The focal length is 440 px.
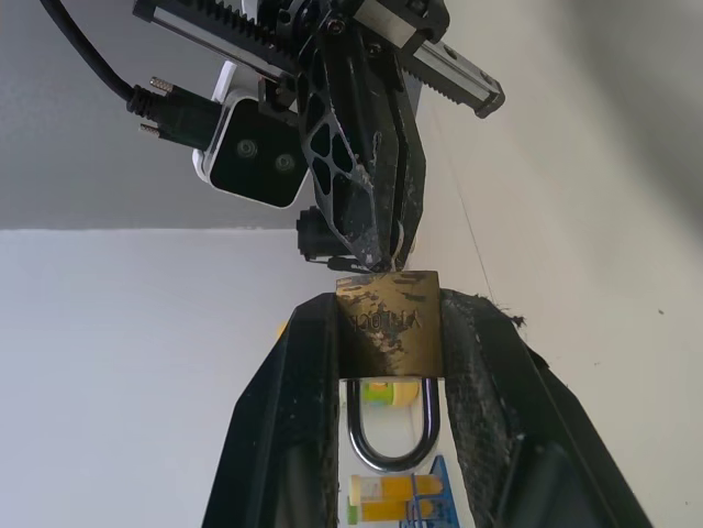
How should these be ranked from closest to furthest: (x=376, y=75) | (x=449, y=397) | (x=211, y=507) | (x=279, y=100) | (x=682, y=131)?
(x=211, y=507)
(x=449, y=397)
(x=376, y=75)
(x=279, y=100)
(x=682, y=131)

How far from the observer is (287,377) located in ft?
0.225

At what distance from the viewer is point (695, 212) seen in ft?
0.633

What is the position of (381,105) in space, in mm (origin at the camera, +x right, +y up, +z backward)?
(8, 40, -107)

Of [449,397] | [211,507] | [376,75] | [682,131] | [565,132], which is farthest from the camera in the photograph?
[565,132]

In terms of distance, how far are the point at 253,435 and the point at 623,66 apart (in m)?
0.280

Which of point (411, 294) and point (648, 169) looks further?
point (648, 169)

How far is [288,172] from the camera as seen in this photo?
0.188m

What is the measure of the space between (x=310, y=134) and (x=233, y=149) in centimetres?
7.1

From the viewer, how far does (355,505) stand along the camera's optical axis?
590 mm

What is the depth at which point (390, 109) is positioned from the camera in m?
0.110

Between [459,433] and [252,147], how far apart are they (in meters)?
0.138

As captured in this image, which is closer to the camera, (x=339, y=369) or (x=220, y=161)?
(x=339, y=369)

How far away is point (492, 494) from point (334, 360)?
1.27 inches

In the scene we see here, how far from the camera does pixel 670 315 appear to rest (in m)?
0.206

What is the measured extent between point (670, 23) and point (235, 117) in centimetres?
21.2

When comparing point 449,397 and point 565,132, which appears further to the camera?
point 565,132

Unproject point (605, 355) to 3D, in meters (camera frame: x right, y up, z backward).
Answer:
(0.151, -0.052, -0.254)

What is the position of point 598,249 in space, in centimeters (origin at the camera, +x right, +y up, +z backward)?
(15.0, 1.2, -26.1)

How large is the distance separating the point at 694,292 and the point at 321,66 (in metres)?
0.192

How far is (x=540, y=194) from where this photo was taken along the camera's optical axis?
1.077ft

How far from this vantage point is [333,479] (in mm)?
65

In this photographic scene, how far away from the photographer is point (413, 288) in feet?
0.318
